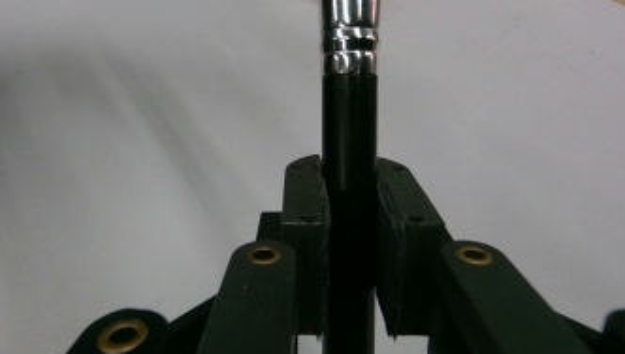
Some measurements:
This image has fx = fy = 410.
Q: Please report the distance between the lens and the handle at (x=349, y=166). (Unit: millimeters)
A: 76 mm
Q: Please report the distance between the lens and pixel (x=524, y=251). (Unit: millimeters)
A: 191 mm
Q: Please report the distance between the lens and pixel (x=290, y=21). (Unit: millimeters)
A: 315 mm
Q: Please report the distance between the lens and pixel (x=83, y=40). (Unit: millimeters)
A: 288 mm
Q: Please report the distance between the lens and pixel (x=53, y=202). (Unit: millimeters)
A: 199 mm
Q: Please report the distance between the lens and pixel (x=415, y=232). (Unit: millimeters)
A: 68 mm
